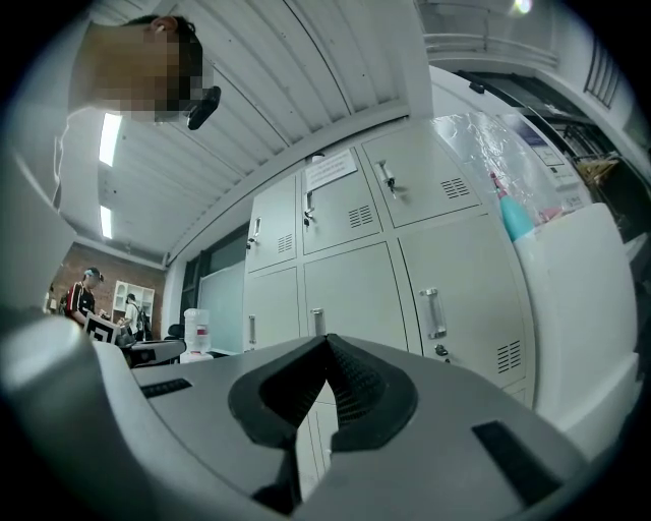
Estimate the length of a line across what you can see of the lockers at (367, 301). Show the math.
Physical size ≈ 19.7 cm
Opposite edges: (324, 310), (398, 295)
Size in the image = √((398 − 324)² + (310 − 295)²) = 76 px
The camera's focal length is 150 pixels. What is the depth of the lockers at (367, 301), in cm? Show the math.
Distance = focal length × physical size ÷ size in the image = 150 × 19.7 ÷ 76 = 38.9 cm
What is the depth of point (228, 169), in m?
1.519
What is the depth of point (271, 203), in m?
0.683
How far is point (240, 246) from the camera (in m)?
2.171
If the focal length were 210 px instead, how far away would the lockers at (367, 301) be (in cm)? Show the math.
Distance = focal length × physical size ÷ size in the image = 210 × 19.7 ÷ 76 = 54.4 cm
